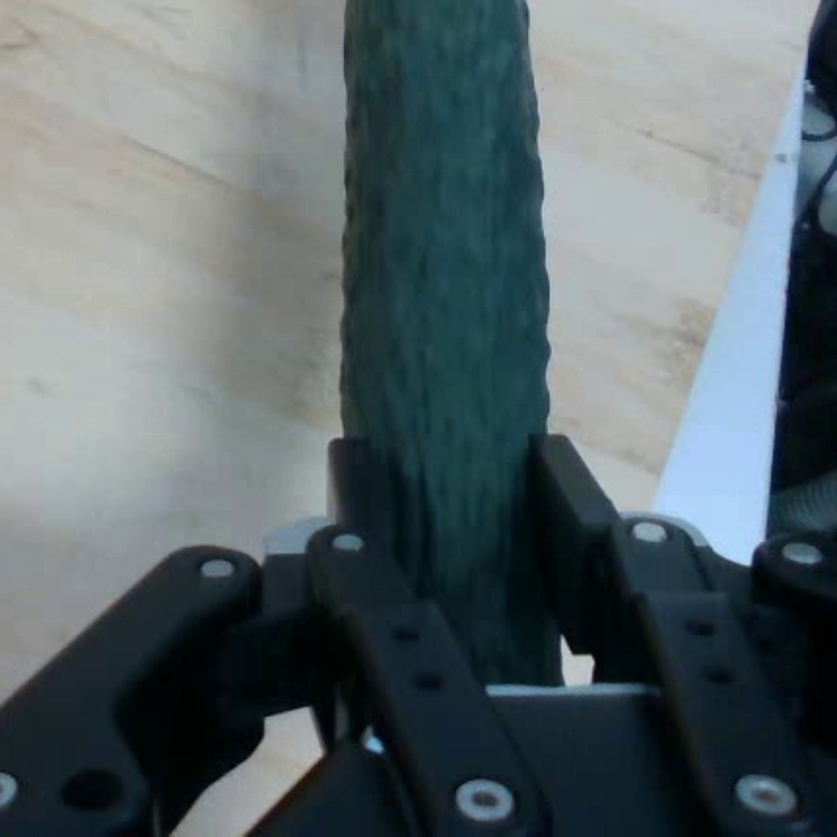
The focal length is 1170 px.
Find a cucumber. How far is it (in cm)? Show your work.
Location: (445, 272)
Edge pixels: (344, 297), (547, 291)
Size in the image = √((547 - 344)² + (297 - 291)²) = 203 px
True size ≈ 3.5 cm
Depth = focal length · true size / size in the image = 1170 · 3.5 / 203 = 20.2 cm
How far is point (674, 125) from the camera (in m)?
0.323
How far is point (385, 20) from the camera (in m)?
0.215
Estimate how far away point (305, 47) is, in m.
0.313
